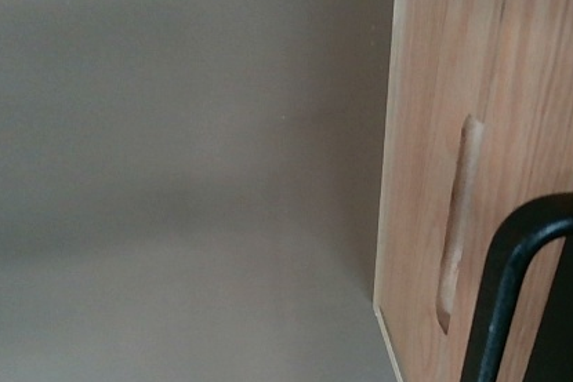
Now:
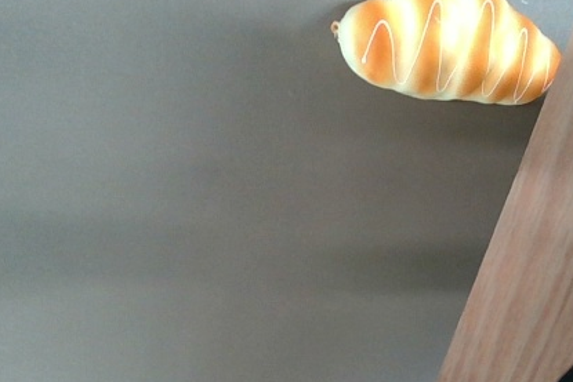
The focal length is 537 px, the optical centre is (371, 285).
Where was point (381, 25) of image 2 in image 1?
out of view
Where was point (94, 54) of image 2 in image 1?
out of view
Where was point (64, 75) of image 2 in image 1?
out of view
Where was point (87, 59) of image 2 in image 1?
out of view
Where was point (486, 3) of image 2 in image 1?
out of view
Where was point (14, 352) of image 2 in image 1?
out of view
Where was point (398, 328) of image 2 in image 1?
[108, 243]
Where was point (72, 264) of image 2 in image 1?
out of view
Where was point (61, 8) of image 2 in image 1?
out of view
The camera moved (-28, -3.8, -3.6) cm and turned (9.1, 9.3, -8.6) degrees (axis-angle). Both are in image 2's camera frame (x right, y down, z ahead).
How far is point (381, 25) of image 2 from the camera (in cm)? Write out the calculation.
In image 1: out of view, so can't triangulate
Estimated depth ≈ 27.0 cm
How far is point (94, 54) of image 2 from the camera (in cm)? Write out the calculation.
In image 1: out of view, so can't triangulate
Estimated depth ≈ 27.2 cm
